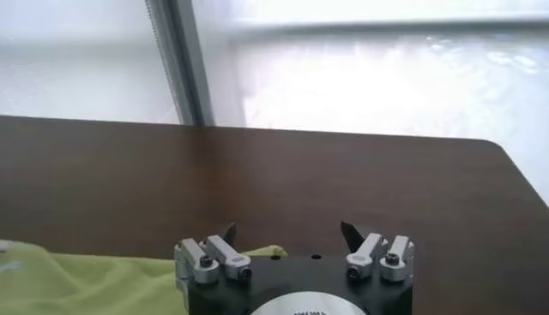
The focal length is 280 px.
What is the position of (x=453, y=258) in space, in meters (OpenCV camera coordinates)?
(0.200, 0.109, 0.317)

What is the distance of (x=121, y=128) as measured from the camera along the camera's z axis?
0.63 metres

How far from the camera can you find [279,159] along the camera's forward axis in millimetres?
492

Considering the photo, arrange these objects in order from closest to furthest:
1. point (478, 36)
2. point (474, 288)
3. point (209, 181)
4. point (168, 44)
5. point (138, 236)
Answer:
point (474, 288), point (138, 236), point (209, 181), point (478, 36), point (168, 44)

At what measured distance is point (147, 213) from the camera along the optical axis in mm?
406

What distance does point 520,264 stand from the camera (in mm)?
305

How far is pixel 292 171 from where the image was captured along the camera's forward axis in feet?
1.52

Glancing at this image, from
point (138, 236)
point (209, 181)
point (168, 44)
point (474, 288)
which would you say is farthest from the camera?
point (168, 44)

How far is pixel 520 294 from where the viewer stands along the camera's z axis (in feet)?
0.92

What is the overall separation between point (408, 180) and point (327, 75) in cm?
36.0

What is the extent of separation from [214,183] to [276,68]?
383mm

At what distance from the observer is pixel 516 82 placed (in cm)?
60.7

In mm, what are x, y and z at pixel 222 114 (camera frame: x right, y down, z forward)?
(-155, -138, 812)

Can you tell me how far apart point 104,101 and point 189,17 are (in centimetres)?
38.2

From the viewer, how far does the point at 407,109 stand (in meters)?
0.69

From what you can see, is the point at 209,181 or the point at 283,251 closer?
the point at 283,251

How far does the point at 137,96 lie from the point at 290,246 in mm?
689

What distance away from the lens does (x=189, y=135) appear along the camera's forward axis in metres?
0.58

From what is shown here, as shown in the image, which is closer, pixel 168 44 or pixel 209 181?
pixel 209 181

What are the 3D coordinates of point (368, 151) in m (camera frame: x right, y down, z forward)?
(0.161, -0.018, 0.495)

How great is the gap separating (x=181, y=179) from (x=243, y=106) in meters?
0.38

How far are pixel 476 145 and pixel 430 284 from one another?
314 mm

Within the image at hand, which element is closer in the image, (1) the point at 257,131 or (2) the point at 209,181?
(2) the point at 209,181
